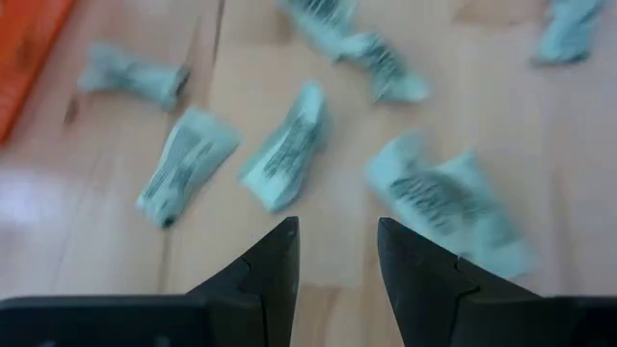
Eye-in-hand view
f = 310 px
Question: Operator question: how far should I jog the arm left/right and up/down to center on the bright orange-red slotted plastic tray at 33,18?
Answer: 6.6 inches to the left / 3.1 inches up

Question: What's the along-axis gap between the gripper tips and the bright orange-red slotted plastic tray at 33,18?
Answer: about 3.8 inches

